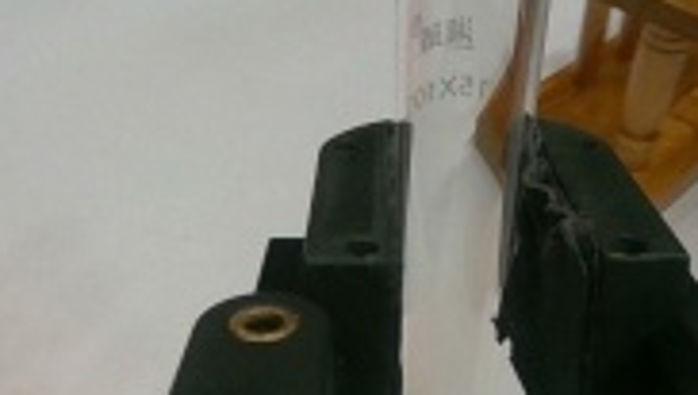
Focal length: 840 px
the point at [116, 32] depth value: 368 mm
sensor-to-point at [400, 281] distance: 83 mm
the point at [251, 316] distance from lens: 74 mm
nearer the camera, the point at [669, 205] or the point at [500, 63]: the point at [500, 63]
